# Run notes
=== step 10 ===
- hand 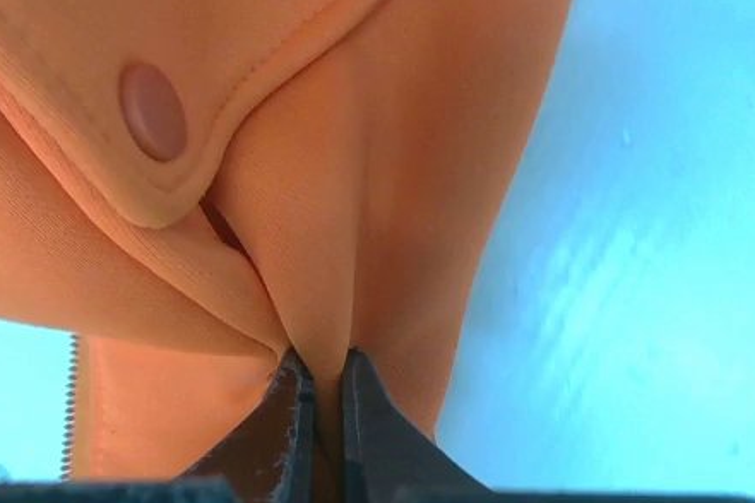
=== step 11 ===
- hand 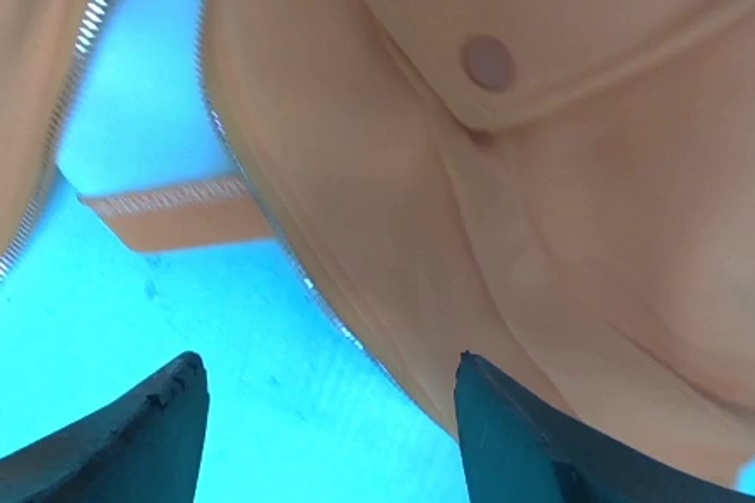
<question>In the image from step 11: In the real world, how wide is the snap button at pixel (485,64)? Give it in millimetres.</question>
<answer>17 mm</answer>
